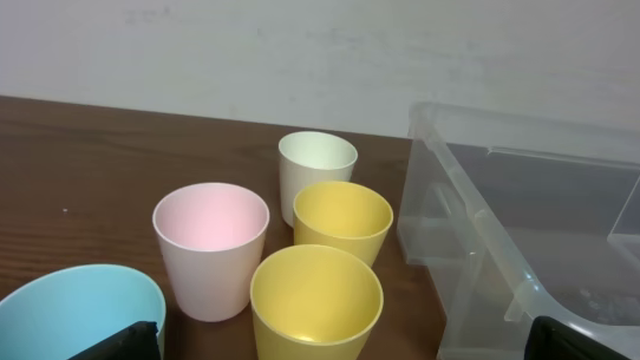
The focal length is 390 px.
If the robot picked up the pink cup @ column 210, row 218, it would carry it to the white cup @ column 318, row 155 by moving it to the right in the frame.
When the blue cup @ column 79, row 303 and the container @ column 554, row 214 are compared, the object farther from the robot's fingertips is the container.
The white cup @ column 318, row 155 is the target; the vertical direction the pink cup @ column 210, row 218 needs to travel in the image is up.
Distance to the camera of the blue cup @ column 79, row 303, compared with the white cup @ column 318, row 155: closer.
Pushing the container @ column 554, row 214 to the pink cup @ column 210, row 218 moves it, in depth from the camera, closer
